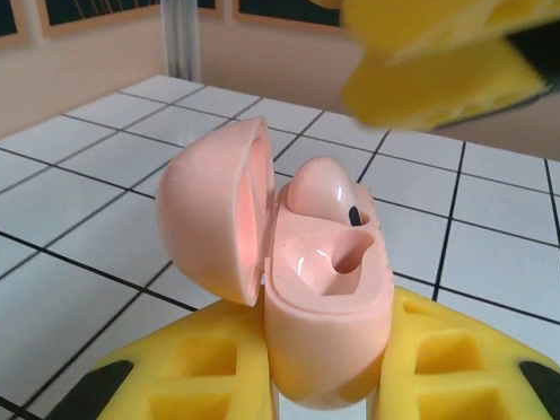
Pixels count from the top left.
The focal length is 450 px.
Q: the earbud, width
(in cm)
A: ~1.2 cm
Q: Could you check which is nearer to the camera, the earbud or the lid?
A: The lid
